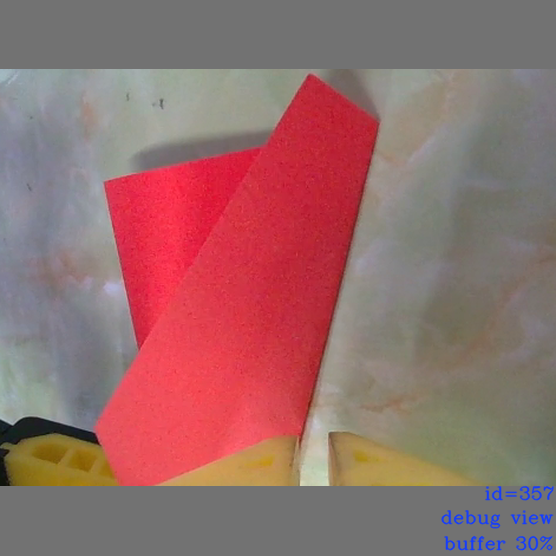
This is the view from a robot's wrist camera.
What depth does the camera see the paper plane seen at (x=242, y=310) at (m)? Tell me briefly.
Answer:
Approximately 0.101 meters.
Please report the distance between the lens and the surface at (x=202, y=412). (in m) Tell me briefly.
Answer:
0.113 meters or so.
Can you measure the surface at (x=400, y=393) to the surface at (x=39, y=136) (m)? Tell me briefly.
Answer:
Approximately 0.168 meters.
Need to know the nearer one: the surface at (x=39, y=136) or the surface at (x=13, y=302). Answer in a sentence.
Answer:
The surface at (x=39, y=136) is the nearer one.
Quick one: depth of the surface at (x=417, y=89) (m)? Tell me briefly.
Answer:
Estimated at 0.073 meters.
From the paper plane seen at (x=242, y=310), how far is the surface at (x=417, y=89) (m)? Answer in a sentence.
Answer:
They're about 0.056 meters apart.
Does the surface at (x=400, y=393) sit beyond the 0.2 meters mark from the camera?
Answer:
no
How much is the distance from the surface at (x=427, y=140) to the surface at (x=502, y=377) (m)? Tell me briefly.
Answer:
roughly 0.041 meters
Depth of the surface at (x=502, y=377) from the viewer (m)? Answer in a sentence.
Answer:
The camera is 0.073 meters from the surface at (x=502, y=377).
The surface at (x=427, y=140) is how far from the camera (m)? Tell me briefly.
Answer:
Somewhere near 0.074 meters.
